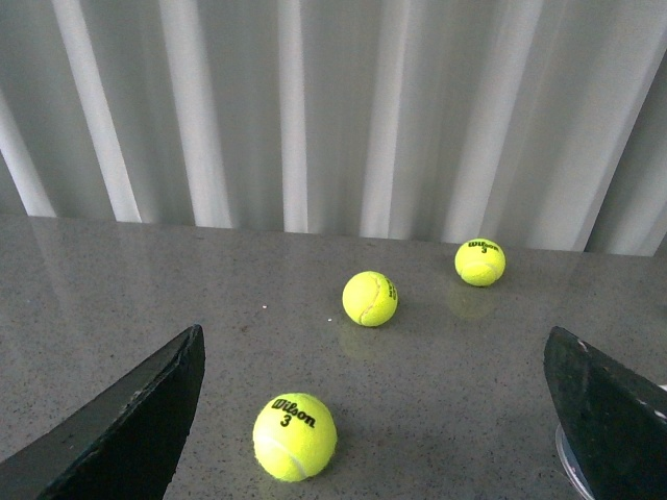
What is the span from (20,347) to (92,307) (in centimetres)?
8.5

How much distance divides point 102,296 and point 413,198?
1.577ft

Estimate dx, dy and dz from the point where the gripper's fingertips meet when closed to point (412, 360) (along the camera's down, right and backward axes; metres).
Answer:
(0.097, 0.081, -0.370)

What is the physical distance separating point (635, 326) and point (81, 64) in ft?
2.741

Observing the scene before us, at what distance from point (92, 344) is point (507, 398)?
0.459 metres

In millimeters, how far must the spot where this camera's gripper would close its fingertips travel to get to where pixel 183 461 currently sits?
327

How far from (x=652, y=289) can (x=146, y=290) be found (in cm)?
74.4

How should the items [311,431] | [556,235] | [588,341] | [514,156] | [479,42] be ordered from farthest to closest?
[556,235] > [514,156] > [479,42] > [588,341] > [311,431]

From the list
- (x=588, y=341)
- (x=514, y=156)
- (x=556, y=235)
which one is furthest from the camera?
(x=556, y=235)

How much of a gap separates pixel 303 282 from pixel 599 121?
1.611 ft

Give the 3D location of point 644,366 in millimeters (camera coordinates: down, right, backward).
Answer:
(130, 367, -485)

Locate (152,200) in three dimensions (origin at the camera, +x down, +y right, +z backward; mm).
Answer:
(-95, -309, -710)

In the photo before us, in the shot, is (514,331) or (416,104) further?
(416,104)

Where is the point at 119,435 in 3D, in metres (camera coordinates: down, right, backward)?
(0.029, -0.034, -0.066)

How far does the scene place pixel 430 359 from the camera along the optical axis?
47.5 cm

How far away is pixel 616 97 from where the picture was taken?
583 mm

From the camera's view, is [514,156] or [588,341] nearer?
[588,341]

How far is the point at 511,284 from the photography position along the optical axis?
620mm

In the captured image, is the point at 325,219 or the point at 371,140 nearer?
the point at 371,140

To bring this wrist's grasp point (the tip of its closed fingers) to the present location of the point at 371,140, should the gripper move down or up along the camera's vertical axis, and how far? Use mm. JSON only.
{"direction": "up", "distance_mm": 200}

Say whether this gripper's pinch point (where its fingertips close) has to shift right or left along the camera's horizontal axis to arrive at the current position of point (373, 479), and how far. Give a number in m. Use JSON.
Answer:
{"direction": "right", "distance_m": 0.025}

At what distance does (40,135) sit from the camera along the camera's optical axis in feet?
2.172

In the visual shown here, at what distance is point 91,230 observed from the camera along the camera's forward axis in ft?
2.269

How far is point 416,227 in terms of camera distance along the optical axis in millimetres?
723

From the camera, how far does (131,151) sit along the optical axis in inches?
25.61

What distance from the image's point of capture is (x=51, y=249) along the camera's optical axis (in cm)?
63.5

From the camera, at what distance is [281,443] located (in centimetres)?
31.6
